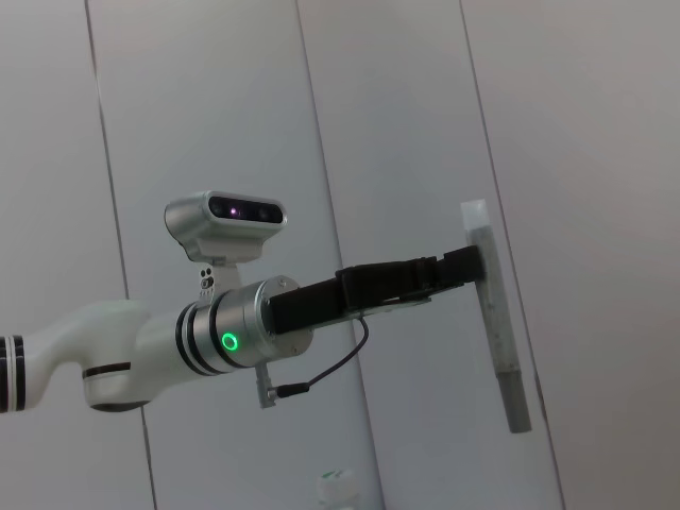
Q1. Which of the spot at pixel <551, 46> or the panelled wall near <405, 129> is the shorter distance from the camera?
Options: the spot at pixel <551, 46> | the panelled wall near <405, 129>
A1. the spot at pixel <551, 46>

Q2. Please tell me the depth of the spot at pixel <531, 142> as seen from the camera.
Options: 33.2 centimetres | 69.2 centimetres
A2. 69.2 centimetres

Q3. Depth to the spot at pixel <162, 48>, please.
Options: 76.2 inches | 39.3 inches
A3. 39.3 inches

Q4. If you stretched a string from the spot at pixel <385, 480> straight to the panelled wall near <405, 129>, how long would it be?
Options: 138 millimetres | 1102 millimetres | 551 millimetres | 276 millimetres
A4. 551 millimetres

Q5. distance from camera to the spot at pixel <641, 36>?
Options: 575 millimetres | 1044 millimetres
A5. 575 millimetres

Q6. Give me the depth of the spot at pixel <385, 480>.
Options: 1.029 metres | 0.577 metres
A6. 1.029 metres

